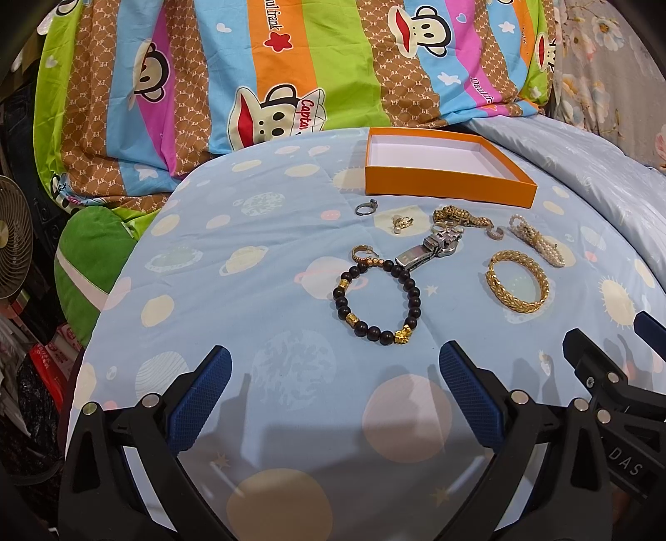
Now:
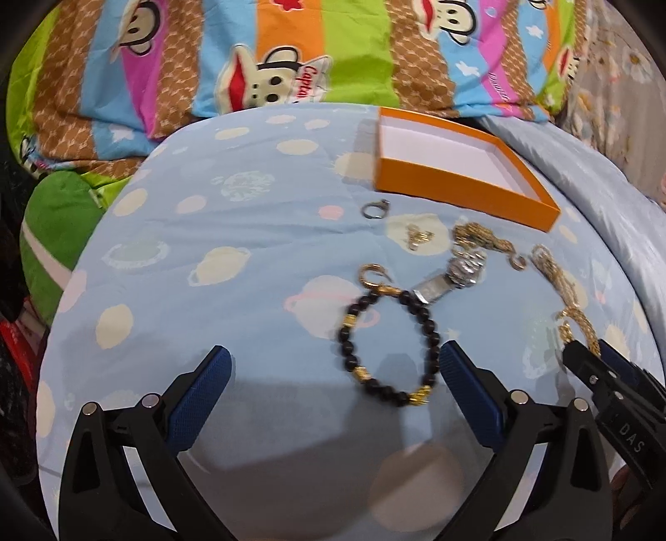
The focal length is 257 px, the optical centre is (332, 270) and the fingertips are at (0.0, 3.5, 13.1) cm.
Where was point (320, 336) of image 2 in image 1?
[321, 298]
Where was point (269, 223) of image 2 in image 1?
[282, 227]
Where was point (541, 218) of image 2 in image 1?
[520, 196]
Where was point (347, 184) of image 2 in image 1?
[344, 193]
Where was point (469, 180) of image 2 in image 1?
[447, 173]
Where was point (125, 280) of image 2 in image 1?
[166, 279]
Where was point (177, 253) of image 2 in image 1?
[209, 256]
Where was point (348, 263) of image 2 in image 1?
[343, 247]
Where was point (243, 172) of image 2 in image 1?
[259, 194]
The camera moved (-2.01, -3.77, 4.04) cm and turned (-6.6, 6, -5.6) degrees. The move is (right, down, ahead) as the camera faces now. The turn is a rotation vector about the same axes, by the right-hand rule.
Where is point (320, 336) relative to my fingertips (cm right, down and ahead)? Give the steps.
Match in image 1: (321, 298)
Lens distortion: small
With the camera's turn undone = (321, 298) rotated by (6.6, -6, 5.6) degrees = (293, 266)
Parallax in y = 266 − 336 = -70 px
Pixels from centre = 266 − 270 = -4 px
Depth = (focal length × move down − pixels from centre × move ahead) / parallax = (257 × (-3.77) − (-4) × 4.04) / (-70) = (-968.89 − (-16.16)) / (-70) = -952.73 / (-70) = 13.6 cm
Right of the camera = (x − centre x) × depth / focal length = (320 − 332) × 13.6 / 257 = -0.6 cm
Down from the camera = (y − centre y) × depth / focal length = (336 − 270) × 13.6 / 257 = 3.5 cm
Offset = (right, down, depth) − fingertips = (-0.6, 3.5, 13.6) − (0.0, 3.5, 13.1) = (-0.6, 0.0, 0.5) cm
Would the fingertips close on that exact spot? maybe
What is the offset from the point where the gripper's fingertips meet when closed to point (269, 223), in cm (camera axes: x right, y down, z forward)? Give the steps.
Match in image 1: (282, 227)
Lens distortion: small
With the camera's turn undone = (282, 227) rotated by (6.6, -6, 5.6) degrees = (258, 188)
Parallax in y = 188 − 223 = -35 px
Pixels from centre = 188 − 270 = -82 px
Depth = (focal length × move down − pixels from centre × move ahead) / parallax = (257 × (-3.77) − (-82) × 4.04) / (-35) = (-968.89 − (-331.28)) / (-35) = -637.61 / (-35) = 18.2 cm
Right of the camera ≈ -4.6 cm
Down from the camera ≈ -3.4 cm
Offset = (right, down, depth) − fingertips = (-4.6, -3.4, 18.2) − (0.0, 3.5, 13.1) = (-4.6, -6.9, 5.1) cm
Would the fingertips close on that exact spot? no
